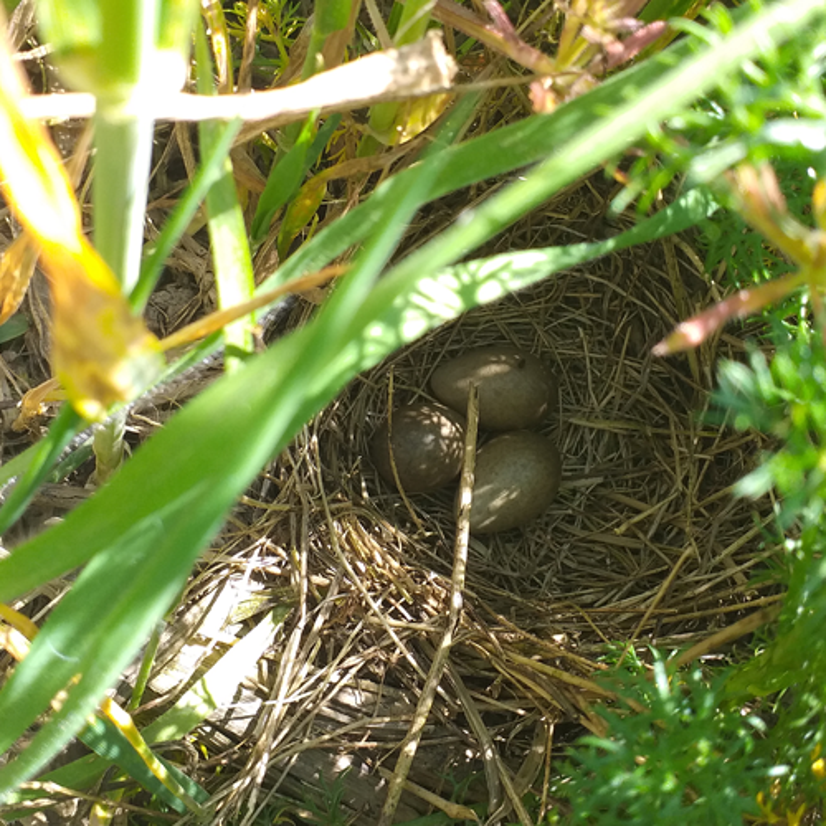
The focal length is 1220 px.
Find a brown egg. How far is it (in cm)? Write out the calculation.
Position in the image: (498, 387)
Opposite edges: (433, 374), (555, 397)
Size in pixels = √((555 - 433)² + (397 - 374)²) = 124 px
Physical size ≈ 2.5 cm
Distance = focal length × physical size / size in pixels = 1220 × 2.5 / 124 = 24.6 cm
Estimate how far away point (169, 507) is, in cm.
14.1
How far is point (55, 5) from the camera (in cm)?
13.6
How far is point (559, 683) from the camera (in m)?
0.20
